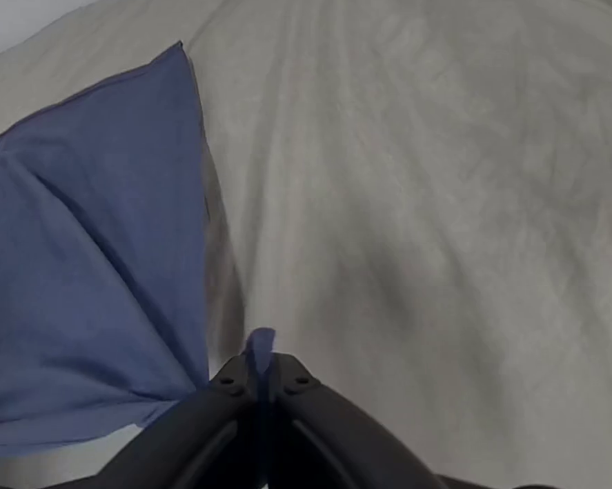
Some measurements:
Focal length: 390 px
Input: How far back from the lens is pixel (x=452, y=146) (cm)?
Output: Roughly 26 centimeters
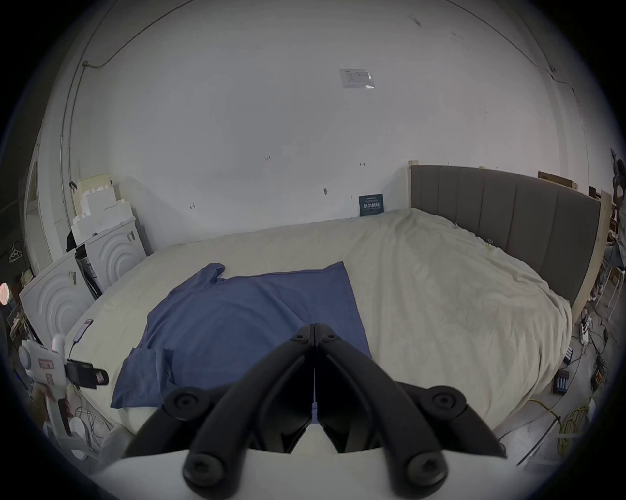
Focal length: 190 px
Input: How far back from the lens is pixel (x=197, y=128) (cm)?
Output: Roughly 95 centimeters
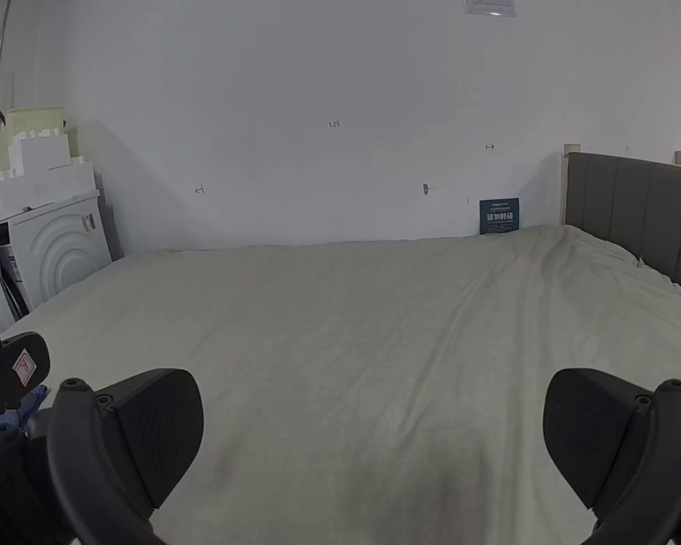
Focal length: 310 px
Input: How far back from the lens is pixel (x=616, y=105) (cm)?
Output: Roughly 85 centimeters
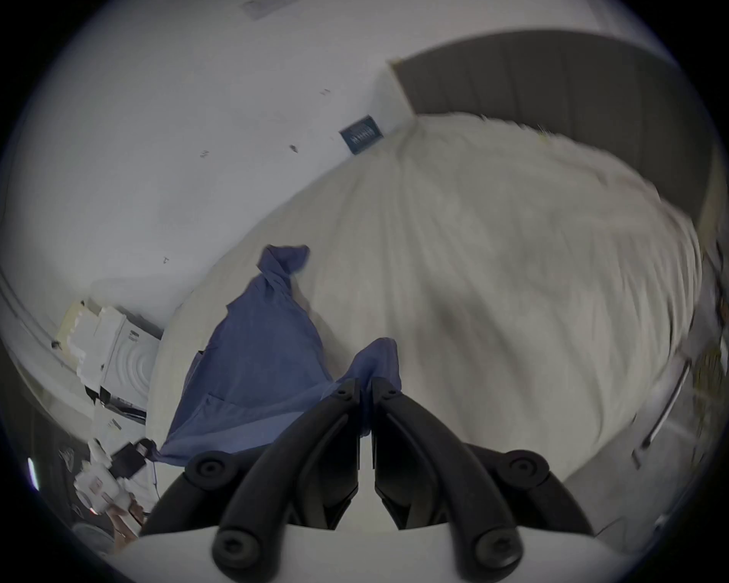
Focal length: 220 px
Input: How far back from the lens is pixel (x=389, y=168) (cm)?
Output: Roughly 54 centimeters
